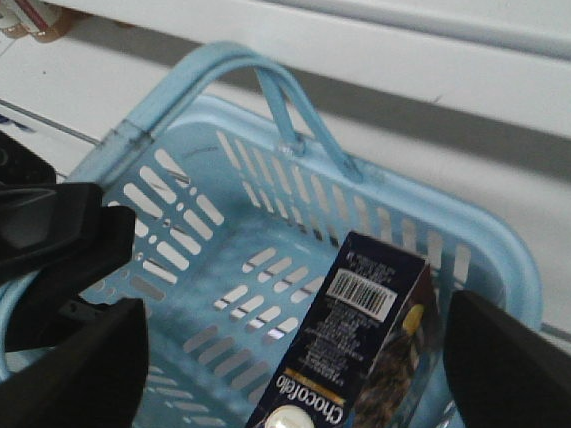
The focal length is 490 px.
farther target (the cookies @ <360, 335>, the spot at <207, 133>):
spot at <207, 133>
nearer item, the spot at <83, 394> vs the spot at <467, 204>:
spot at <83, 394>
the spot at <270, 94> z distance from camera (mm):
233
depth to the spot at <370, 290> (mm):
231
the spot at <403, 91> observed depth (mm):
211
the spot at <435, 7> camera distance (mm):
186
